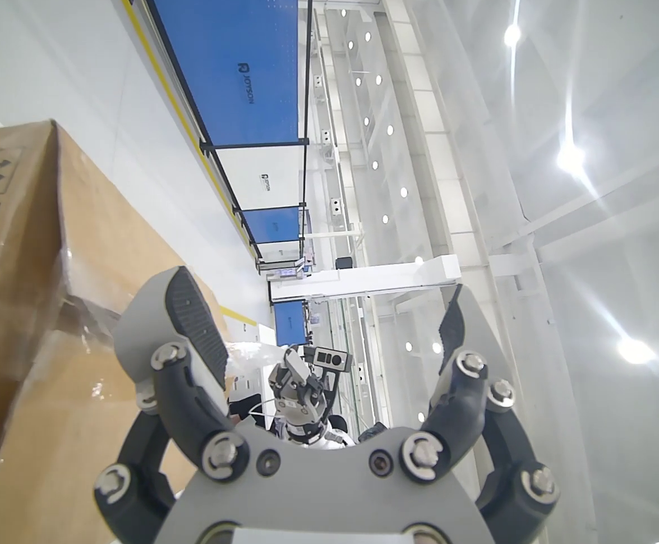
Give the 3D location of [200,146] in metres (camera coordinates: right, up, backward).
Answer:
(-1.334, 1.304, -2.714)

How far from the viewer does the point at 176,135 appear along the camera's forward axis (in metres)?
2.174

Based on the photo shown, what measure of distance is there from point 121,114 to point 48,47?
0.515 m

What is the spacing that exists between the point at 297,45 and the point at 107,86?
1324mm

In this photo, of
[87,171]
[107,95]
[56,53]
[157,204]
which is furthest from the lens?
[157,204]

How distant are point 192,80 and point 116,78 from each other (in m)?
0.827

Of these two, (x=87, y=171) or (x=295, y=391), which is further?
(x=295, y=391)

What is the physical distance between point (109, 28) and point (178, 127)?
2.956 ft

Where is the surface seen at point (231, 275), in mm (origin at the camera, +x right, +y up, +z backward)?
(-1397, -43, -3821)

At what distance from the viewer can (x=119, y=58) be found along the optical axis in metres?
1.441

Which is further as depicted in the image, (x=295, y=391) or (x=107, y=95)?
(x=107, y=95)

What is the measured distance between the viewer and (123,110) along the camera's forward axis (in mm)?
1484

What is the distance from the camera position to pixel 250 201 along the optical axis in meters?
3.877

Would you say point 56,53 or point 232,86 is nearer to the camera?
point 56,53

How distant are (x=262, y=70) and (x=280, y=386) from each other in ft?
8.260

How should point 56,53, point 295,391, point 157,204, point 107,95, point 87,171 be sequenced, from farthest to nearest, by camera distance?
1. point 157,204
2. point 107,95
3. point 56,53
4. point 295,391
5. point 87,171

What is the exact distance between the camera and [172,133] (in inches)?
83.37

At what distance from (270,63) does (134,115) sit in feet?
3.605

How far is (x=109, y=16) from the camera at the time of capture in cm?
132.7

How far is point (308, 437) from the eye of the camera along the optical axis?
404 mm

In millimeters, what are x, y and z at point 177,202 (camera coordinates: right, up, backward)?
(-1256, 579, -2171)

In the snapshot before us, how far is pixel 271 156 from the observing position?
306.7 centimetres

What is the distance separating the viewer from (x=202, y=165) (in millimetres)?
2774
